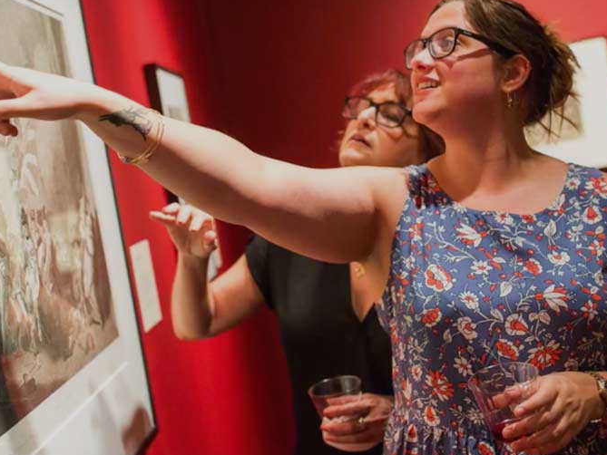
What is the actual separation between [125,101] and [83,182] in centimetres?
59

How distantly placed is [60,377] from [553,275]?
3.04 ft

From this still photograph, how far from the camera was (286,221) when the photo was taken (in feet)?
4.43

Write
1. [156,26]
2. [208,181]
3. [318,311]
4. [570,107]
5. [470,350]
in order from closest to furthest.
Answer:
[208,181]
[470,350]
[318,311]
[156,26]
[570,107]

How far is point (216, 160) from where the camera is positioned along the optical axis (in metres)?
1.23

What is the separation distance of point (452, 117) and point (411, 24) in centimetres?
307

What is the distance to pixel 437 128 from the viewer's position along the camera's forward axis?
1594 mm

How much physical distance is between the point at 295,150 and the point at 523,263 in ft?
10.3

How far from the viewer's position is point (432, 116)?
5.16 feet

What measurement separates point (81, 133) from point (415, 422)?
95cm

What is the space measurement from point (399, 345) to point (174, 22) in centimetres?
234

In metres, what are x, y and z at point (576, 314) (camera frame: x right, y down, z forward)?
(0.50, 0.16, 1.44)

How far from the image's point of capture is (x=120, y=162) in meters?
2.10

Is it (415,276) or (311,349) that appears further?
(311,349)

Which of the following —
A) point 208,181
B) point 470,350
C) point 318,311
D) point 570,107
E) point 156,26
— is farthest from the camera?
point 570,107

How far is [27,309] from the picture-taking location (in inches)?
53.4

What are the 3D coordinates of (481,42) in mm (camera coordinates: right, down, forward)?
(354, -369, 1573)

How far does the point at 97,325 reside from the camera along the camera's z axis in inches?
65.6

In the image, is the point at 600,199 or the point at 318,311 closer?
the point at 600,199

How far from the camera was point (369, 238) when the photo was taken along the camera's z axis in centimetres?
157

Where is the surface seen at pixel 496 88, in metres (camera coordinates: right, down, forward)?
(0.39, -0.28, 1.60)

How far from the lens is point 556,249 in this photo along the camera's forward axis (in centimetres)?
149
